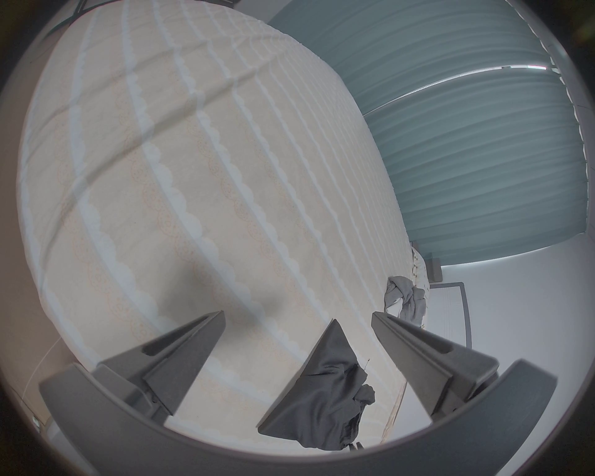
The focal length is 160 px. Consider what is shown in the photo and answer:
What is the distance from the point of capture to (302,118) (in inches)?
12.22

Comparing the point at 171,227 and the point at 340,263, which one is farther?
the point at 340,263

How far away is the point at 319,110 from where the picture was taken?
38.3 centimetres

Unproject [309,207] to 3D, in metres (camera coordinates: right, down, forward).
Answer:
(0.021, -0.052, 0.271)

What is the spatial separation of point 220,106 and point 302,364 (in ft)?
1.276

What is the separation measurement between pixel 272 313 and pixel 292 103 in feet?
1.330

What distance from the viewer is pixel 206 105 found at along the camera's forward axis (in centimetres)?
15.5

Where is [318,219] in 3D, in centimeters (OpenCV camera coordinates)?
(3.8, -3.4, 28.4)

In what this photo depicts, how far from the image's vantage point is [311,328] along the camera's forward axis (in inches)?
8.99

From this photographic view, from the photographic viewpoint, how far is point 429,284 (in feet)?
4.154

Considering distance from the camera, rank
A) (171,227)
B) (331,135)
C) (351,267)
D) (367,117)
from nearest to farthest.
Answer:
(171,227), (351,267), (331,135), (367,117)

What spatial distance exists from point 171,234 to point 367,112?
163.4 centimetres

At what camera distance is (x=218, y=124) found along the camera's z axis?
169 millimetres

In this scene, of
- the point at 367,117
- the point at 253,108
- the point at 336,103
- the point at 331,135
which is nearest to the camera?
the point at 253,108

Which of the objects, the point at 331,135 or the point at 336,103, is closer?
the point at 331,135

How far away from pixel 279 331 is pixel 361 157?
0.654 metres

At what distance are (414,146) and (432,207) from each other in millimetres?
578

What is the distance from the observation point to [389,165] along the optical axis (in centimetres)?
126.0

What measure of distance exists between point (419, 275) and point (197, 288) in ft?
4.424

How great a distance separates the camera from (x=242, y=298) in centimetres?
16.3

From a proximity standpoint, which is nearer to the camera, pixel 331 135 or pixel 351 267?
pixel 351 267

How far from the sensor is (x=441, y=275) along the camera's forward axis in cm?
126.2

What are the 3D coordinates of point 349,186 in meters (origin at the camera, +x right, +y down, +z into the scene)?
(0.141, -0.140, 0.411)
